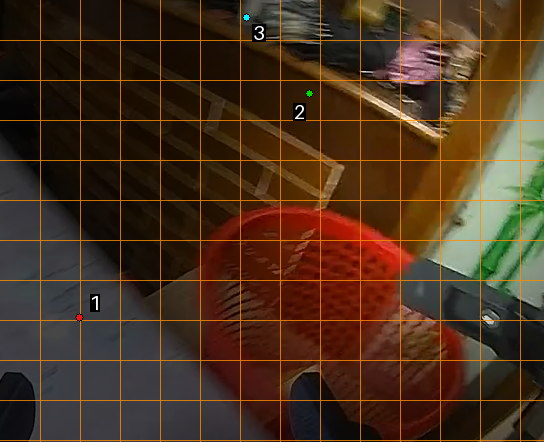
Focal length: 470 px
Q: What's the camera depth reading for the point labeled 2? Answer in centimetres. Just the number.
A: 60.3
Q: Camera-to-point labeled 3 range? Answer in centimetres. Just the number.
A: 63.9
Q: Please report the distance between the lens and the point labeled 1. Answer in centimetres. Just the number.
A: 27.1
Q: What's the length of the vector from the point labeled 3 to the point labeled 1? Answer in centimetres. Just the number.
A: 52.3
